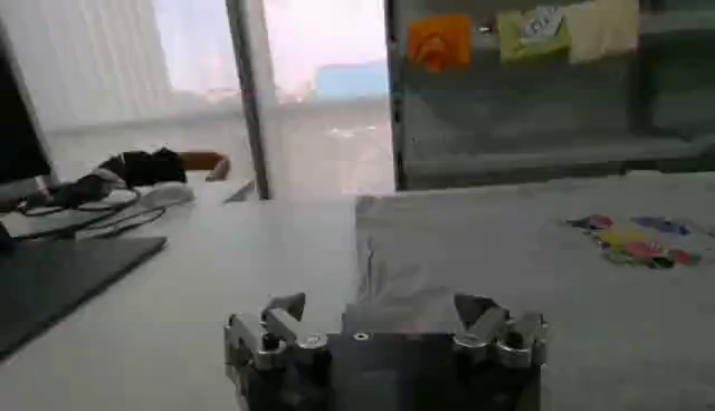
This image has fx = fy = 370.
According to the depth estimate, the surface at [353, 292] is 14.0 inches from the camera.
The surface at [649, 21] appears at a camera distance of 41.1 inches.
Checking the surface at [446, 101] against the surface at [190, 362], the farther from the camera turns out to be the surface at [446, 101].
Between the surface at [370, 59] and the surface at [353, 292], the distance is 61.5 inches.
